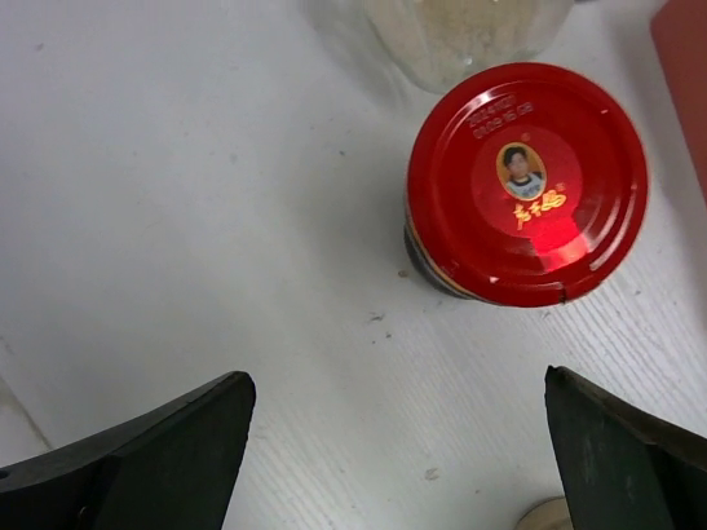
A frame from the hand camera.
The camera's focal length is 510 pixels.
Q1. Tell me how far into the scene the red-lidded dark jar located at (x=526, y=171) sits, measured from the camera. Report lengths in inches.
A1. 5.3in

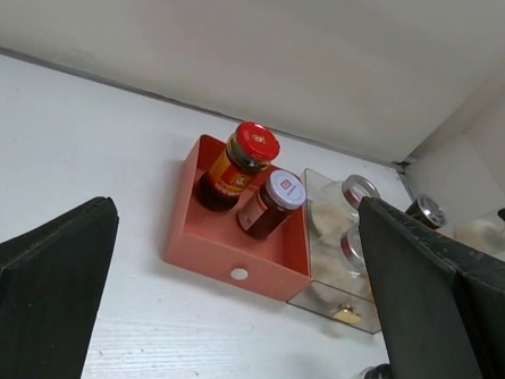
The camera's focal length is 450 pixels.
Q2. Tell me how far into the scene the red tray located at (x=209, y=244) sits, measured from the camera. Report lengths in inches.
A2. 20.6in

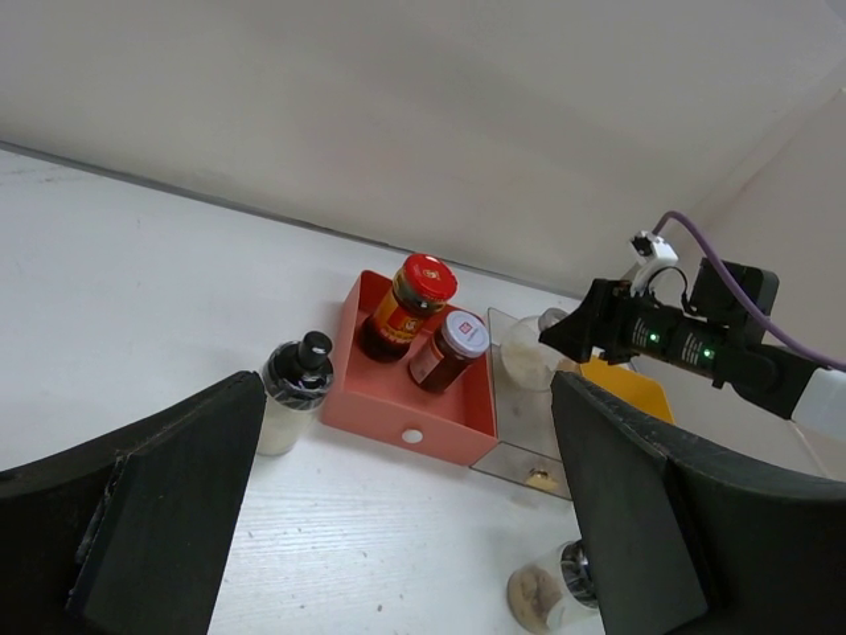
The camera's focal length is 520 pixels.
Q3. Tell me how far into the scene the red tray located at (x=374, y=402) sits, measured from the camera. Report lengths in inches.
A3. 20.2in

